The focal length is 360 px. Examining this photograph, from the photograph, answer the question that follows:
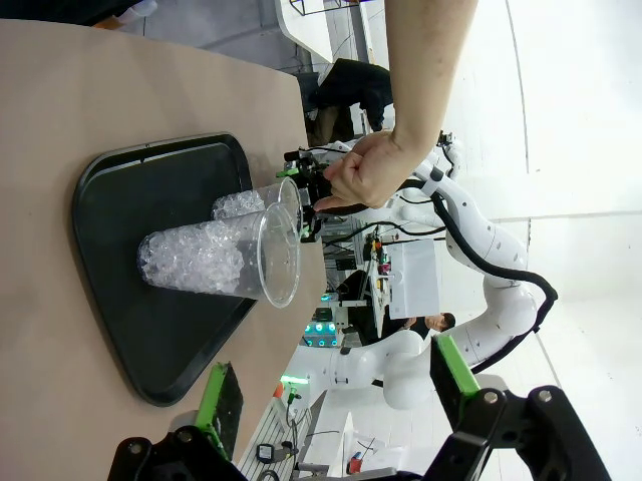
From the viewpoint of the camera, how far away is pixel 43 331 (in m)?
0.219

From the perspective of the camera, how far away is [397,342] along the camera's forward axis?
0.976m

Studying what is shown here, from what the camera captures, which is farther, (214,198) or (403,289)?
(403,289)

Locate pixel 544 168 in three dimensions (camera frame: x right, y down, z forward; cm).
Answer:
(259.8, -110.5, 374.2)

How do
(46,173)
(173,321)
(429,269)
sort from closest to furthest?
(46,173)
(173,321)
(429,269)

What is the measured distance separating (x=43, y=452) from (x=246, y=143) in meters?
0.528

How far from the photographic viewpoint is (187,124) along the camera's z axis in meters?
0.412

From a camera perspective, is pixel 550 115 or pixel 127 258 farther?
pixel 550 115

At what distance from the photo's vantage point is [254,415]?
1.880ft

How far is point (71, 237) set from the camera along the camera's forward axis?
0.252 meters

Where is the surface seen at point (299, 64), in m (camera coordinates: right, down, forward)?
(-0.345, -2.292, 3.805)

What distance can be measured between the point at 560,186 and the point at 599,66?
5.574ft

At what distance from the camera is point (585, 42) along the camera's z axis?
2998mm

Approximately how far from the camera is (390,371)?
860 mm

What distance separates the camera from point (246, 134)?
0.578 meters

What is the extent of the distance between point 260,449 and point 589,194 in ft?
15.206

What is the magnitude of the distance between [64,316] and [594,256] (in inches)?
203.15

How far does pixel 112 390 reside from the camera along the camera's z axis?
11.30 inches

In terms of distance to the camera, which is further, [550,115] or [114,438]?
[550,115]

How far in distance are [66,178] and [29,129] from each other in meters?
0.058

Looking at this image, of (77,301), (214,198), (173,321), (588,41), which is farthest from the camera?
(588,41)

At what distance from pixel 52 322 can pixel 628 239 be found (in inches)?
213.36

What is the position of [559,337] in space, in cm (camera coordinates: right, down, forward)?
(262.4, 87.7, 348.4)
